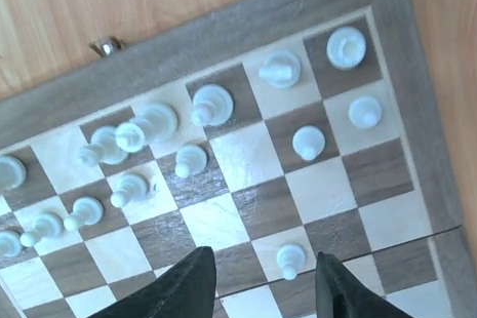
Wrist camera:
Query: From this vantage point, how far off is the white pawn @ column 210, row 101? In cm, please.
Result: ~20.9 centimeters
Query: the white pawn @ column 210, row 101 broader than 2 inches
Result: No
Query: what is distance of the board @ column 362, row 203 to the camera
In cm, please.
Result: ~23.4 centimeters
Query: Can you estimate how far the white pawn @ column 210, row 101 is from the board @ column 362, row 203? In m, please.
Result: ~0.094 meters
